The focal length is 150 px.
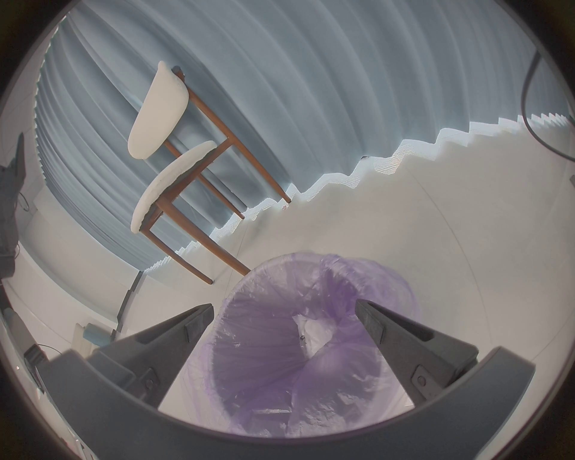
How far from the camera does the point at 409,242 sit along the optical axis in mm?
323

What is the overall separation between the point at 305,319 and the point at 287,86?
2.103 feet

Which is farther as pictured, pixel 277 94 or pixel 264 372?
pixel 277 94

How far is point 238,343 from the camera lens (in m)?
0.193

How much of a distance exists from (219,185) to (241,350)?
781 millimetres

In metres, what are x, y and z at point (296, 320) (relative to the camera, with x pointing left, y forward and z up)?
(-0.017, 0.251, -0.159)

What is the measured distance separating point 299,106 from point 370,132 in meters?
0.272

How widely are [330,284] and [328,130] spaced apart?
0.504 metres

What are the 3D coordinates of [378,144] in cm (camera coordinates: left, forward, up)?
(-34.4, 48.2, 31.8)

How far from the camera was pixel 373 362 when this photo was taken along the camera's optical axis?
81 millimetres

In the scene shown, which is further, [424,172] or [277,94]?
[277,94]

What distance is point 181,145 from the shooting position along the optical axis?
0.597m

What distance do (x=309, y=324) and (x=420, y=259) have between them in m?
0.289

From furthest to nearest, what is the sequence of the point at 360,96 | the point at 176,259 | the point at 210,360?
the point at 176,259
the point at 360,96
the point at 210,360

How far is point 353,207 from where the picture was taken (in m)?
0.499

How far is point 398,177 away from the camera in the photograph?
17.83 inches

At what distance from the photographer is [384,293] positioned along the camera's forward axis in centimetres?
12.4

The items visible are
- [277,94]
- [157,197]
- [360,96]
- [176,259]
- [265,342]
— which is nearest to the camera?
[265,342]

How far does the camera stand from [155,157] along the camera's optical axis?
612 millimetres

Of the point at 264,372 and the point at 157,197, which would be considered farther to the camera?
the point at 157,197

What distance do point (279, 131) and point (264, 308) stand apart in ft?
1.900

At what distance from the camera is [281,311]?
0.226 metres

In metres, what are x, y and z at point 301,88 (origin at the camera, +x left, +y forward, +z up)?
(-0.045, 0.372, 0.433)
